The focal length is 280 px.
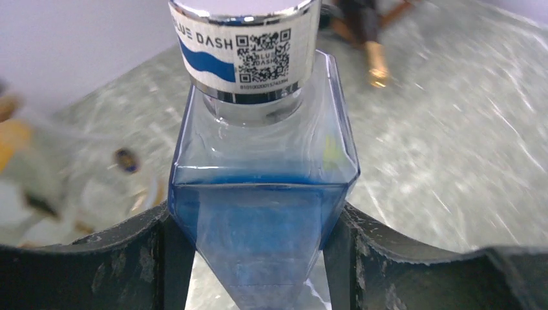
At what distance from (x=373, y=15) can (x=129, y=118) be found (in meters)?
0.450

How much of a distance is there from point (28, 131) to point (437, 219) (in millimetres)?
556

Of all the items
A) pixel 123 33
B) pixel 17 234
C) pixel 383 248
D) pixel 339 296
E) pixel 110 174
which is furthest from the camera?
pixel 123 33

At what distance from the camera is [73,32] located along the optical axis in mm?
482

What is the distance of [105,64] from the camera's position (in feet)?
1.779

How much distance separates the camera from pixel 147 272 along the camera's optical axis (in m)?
0.079

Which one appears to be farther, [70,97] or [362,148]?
[70,97]

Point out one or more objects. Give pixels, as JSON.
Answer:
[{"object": "blue square bottle", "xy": [258, 214]}]

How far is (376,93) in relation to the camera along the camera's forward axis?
0.454 m

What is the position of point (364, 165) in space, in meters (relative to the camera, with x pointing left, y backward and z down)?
(-0.128, -0.391, 0.011)

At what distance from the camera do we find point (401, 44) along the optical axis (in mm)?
505

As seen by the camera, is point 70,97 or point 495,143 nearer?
point 495,143

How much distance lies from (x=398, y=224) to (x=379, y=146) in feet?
0.379

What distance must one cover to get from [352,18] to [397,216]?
0.312 meters

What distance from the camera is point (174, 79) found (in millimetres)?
545

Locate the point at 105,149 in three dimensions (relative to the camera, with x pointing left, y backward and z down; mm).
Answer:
(289, -476, -13)

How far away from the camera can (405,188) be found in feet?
1.195

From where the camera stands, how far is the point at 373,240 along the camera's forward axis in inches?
2.99
